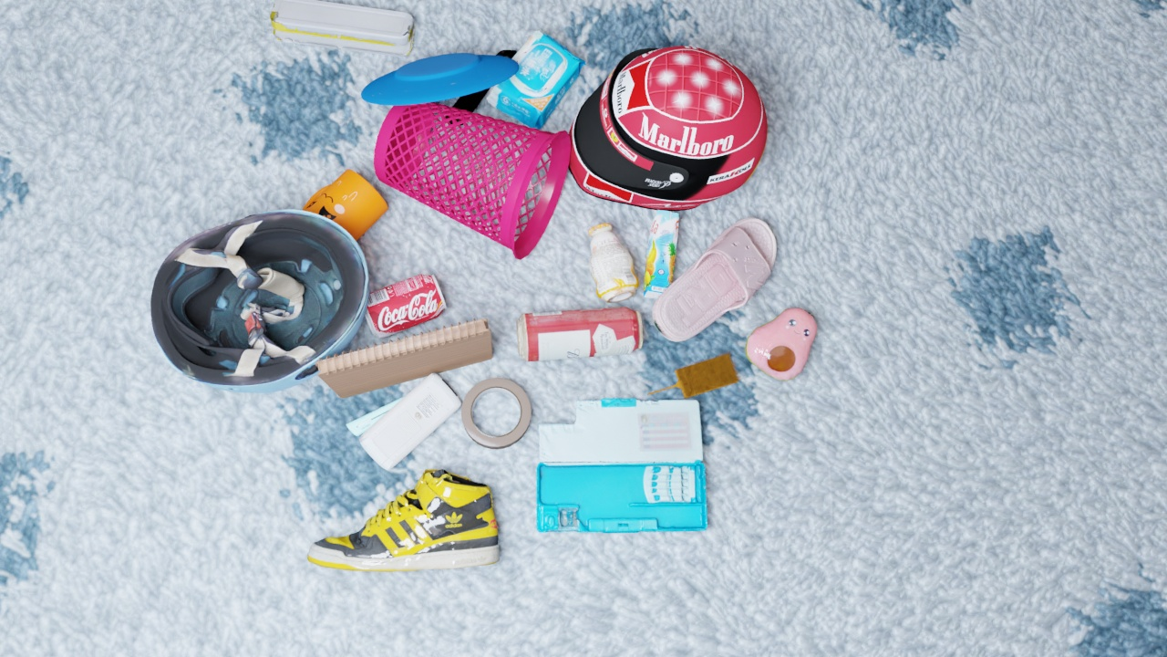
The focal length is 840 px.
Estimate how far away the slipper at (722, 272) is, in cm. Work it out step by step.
Edges: (665, 336), (772, 231)
Real span across the view ≈ 21.1 cm
Span in pixels = sqrt((772 - 665)^2 + (336 - 231)^2) = 150 px
Depth = focal length * real span / span in pixels = 840 * 21.1 / 150 = 118.2 cm
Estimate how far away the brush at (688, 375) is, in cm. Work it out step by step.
Edges: (648, 394), (734, 366)
Real span across the view ≈ 12.7 cm
Span in pixels = sqrt((734 - 648)^2 + (394 - 366)^2) = 90 px
Depth = focal length * real span / span in pixels = 840 * 12.7 / 90 = 118.5 cm
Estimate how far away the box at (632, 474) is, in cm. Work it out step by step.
Edges: (536, 466), (705, 466)
Real span across the view ≈ 22.7 cm
Span in pixels = 705 - 536 = 169 px
Depth = focal length * real span / span in pixels = 840 * 22.7 / 169 = 112.8 cm
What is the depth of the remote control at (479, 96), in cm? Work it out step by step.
Edges: (505, 49), (462, 109)
Real span across the view ≈ 11.0 cm
Span in pixels = sqrt((505 - 462)^2 + (109 - 49)^2) = 74 px
Depth = focal length * real span / span in pixels = 840 * 11.0 / 74 = 124.9 cm
